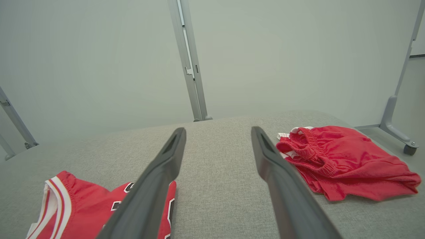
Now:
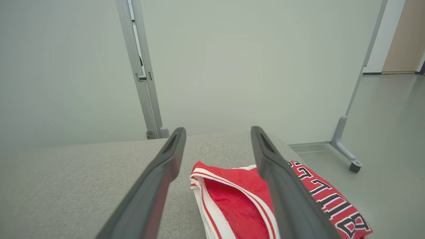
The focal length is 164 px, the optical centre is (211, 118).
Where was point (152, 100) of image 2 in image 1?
[198, 91]
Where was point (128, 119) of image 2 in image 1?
[178, 109]
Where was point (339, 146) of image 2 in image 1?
[390, 129]
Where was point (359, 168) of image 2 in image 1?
[415, 149]
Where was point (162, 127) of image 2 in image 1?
[206, 115]
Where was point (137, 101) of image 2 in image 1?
[186, 93]
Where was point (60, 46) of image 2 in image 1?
[123, 48]
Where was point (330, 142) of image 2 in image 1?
[379, 125]
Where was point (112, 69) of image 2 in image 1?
[165, 65]
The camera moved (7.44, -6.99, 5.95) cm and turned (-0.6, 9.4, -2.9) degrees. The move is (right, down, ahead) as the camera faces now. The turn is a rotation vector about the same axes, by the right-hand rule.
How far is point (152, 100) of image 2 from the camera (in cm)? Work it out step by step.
Same point in image 1: (198, 91)
Lens distortion: small
Without the rotation = (198, 91) rotated by (0.6, -9.4, 2.9) degrees = (172, 87)
Shift in x = 172 − 152 = 20 px
Pixels from centre = 172 − 211 = -39 px
Depth = (focal length × move right − pixels from centre × move ahead) / shift = (164 × 7.44 − (-39) × 5.95) / 20 = (1220.16 − (-232.05)) / 20 = 1452.21 / 20 = 72.6 cm
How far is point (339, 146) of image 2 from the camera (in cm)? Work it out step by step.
Same point in image 1: (390, 129)
Lens distortion: too large to triangulate
Depth ≈ 90.3 cm
